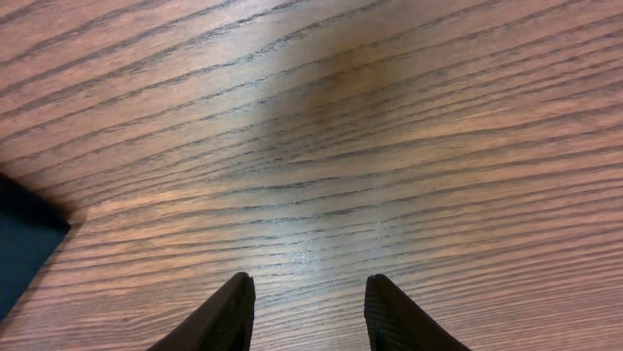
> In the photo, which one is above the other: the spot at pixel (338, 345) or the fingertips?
The fingertips
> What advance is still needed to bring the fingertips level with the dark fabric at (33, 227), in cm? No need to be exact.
6 centimetres
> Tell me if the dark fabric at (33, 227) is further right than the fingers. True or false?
False
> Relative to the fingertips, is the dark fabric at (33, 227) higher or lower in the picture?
Higher
